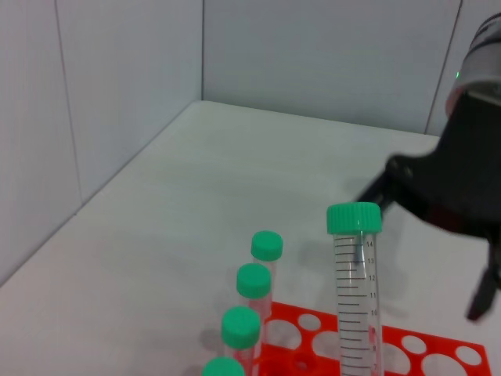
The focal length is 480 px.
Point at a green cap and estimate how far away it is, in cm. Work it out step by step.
Location: (240, 325)
Edges: (241, 306), (241, 348)
Span in pixels = 348 - 306 = 42 px
Real span: about 2.1 cm
Depth = focal length * real span / span in pixels = 480 * 2.1 / 42 = 24.0 cm
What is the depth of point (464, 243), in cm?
52.0
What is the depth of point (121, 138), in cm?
57.5
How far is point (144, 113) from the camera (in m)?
0.620
